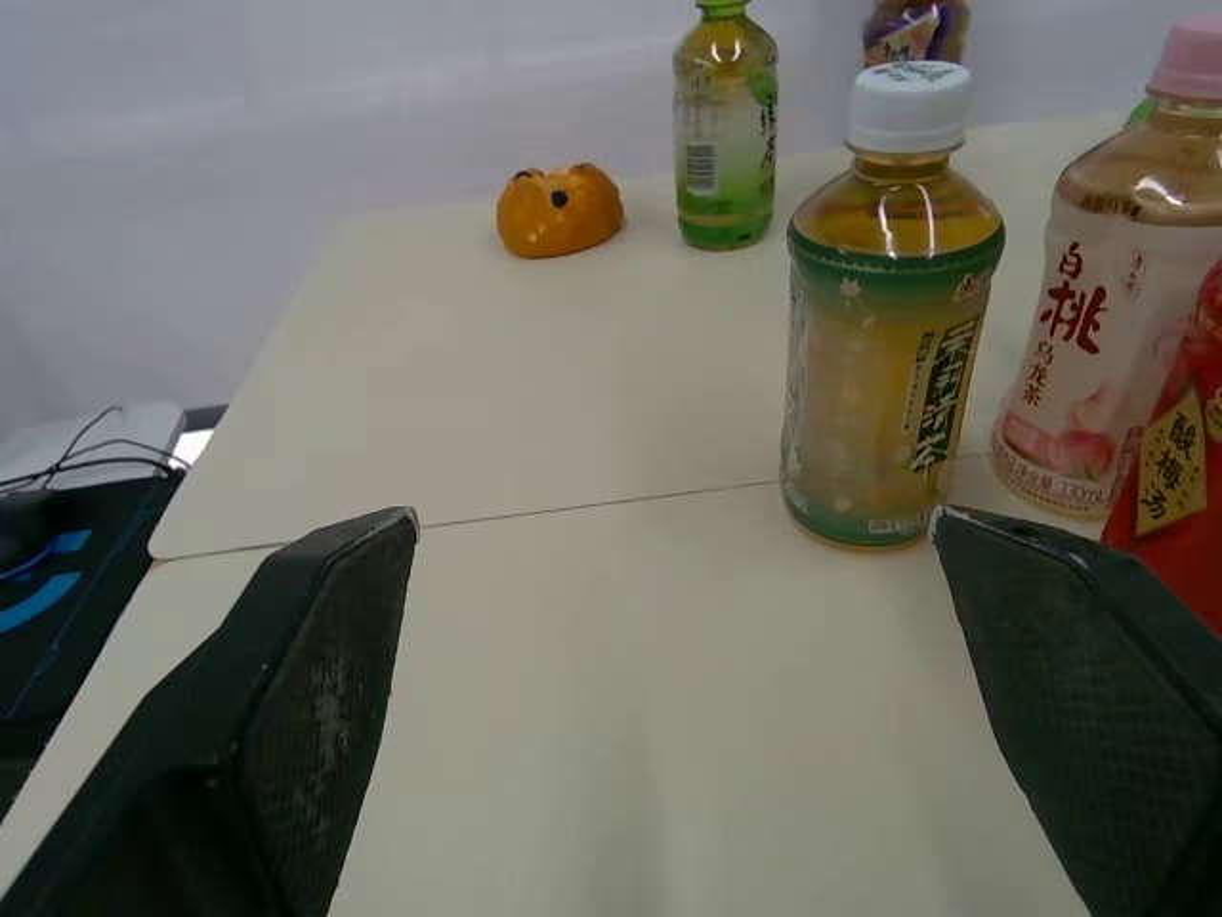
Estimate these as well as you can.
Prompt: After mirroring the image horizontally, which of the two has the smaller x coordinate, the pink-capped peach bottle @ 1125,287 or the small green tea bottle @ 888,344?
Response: the pink-capped peach bottle

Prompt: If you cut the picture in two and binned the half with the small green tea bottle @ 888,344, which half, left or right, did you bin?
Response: right

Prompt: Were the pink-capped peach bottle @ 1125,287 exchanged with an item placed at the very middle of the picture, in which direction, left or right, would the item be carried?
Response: right

